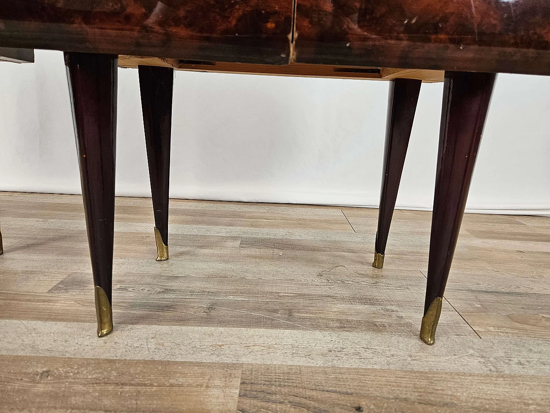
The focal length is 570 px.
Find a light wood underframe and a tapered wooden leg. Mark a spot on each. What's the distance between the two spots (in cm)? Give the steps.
Light wood underframe: at (285, 68), depth ~ 84.5 cm
Tapered wooden leg: at (96, 164), depth ~ 66.2 cm
Gap in the image plane ~ 27.3 cm
Depth gap = 84.5 - 66.2 = 18.3 cm
Distance = sqrt(gap in the image plane**2 + depth gap**2) = sqrt(27.3**2 + 18.3**2) = 32.9 cm
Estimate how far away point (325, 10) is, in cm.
58.3
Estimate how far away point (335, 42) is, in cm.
59.0
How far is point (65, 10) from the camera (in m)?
0.583
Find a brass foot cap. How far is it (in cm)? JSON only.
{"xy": [103, 312], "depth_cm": 71.7}
